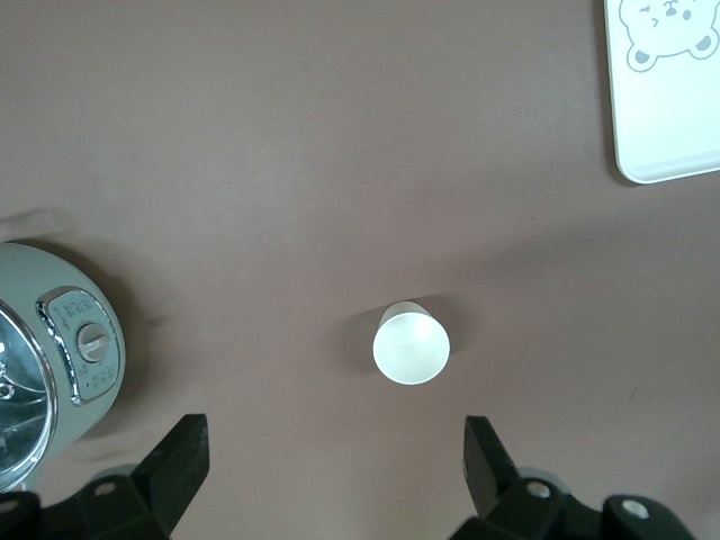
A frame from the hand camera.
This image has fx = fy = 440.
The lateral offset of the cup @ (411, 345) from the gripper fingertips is 5.7 centimeters right.
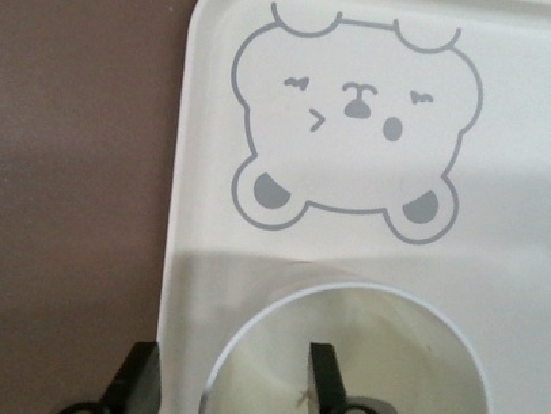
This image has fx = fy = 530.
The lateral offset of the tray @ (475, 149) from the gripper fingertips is 9.8 centimeters right.
